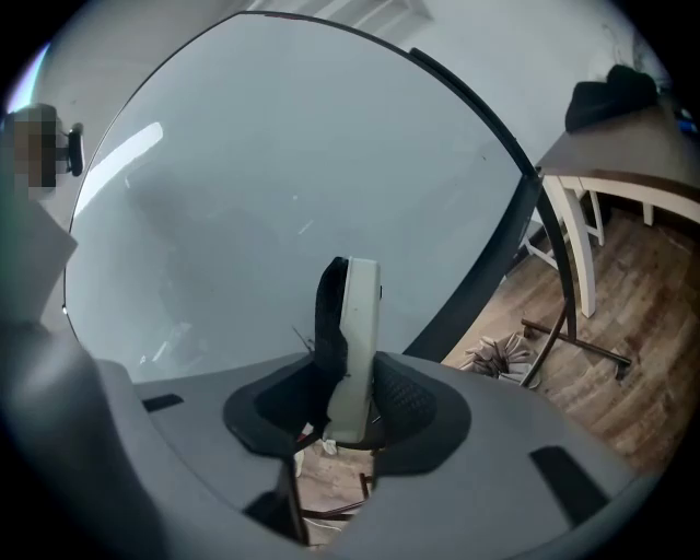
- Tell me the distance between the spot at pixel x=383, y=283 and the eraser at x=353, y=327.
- 103 mm
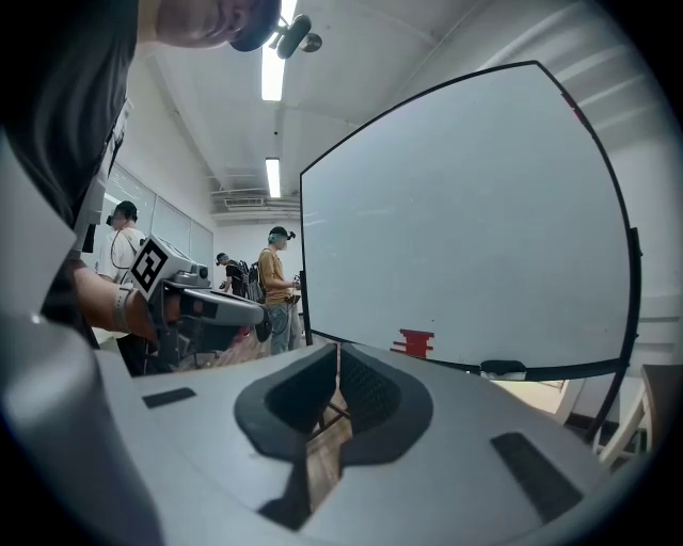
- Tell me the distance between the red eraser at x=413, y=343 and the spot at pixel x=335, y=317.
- 346 mm
